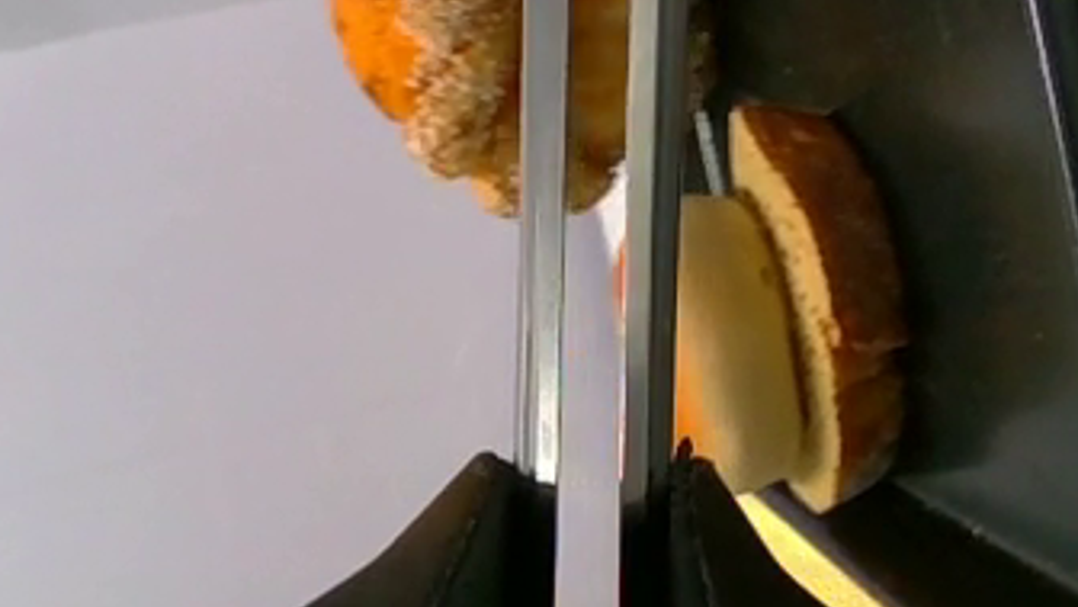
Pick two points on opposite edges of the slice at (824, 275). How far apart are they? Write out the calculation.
True size ~ 9.8 cm
Endpoints: (795, 113), (863, 486)
Apparent size = sqrt((863 - 795)**2 + (486 - 113)**2) = 379 px
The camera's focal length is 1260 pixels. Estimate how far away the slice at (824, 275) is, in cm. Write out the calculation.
Distance = focal length * true size / apparent size = 1260 * 9.8 / 379 = 32.6 cm
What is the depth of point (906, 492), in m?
0.34
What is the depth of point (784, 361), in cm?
31.1
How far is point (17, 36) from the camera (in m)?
0.82
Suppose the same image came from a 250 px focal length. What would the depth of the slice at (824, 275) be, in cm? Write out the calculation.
Distance = focal length * true size / apparent size = 250 * 9.8 / 379 = 6.5 cm
